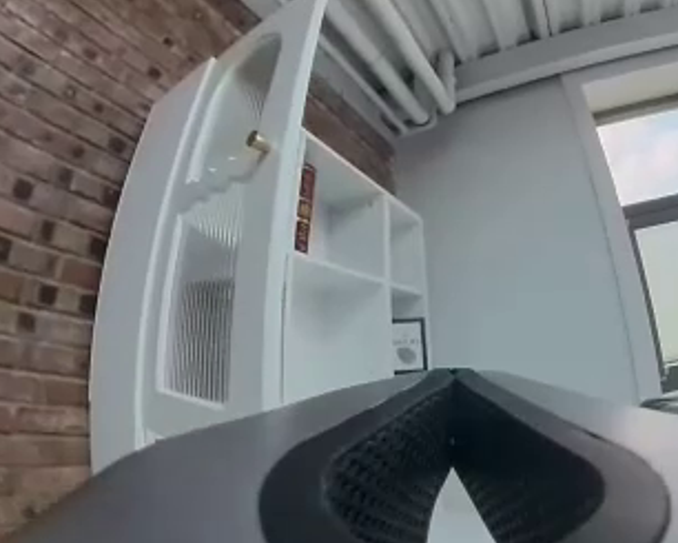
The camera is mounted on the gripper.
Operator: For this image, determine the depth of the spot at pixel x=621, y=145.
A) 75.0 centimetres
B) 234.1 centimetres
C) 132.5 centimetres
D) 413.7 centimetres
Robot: C
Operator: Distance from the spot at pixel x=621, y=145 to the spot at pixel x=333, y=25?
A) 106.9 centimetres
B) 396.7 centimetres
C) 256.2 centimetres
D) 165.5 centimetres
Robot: D
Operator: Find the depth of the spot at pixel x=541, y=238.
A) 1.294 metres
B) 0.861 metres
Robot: A
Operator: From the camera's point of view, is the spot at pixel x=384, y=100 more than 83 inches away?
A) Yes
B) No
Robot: B
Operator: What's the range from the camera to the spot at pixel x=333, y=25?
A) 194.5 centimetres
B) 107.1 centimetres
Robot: B
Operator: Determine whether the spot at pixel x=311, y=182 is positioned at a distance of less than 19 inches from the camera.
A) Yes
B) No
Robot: B
